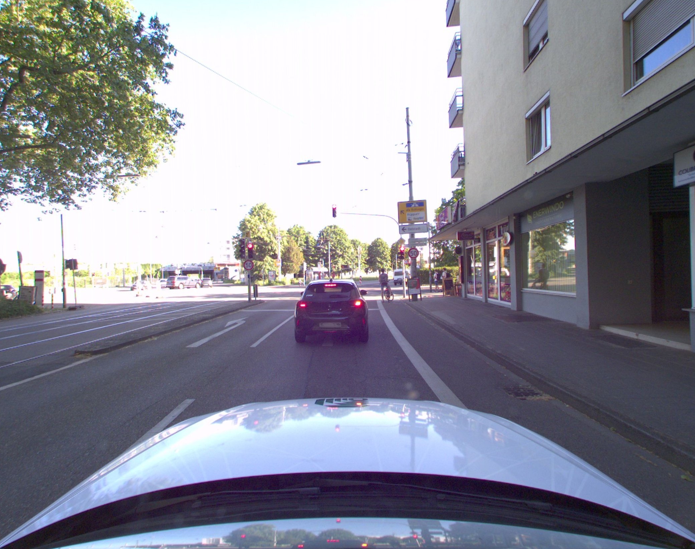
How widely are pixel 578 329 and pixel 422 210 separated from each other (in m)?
11.4

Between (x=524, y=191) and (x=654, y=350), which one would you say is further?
(x=524, y=191)

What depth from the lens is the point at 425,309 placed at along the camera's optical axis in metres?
12.7

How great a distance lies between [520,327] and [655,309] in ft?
9.04

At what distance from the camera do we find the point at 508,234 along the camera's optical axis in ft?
35.9

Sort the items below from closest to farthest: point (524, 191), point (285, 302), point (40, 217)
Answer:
point (524, 191)
point (285, 302)
point (40, 217)

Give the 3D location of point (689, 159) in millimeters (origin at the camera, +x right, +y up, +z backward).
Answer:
(5003, 1668, -4906)

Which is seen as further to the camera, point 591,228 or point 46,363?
point 591,228

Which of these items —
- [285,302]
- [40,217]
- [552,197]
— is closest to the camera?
[552,197]

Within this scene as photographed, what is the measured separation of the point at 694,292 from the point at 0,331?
16977 millimetres

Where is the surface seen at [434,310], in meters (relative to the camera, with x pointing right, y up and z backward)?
(3.23, -1.33, -12.21)

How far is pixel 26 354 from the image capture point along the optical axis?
6.42m

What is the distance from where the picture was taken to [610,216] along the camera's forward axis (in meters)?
7.21

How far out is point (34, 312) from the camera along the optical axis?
609 inches

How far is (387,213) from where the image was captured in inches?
696

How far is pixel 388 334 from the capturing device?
8308 millimetres

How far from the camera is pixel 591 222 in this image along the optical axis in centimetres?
722

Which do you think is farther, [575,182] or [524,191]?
[524,191]

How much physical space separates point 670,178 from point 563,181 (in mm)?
1961

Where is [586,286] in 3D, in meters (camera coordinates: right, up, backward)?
(5.24, -0.27, -7.29)

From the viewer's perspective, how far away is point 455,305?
1332cm

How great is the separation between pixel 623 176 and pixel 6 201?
2622cm

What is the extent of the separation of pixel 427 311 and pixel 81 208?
76.1 feet
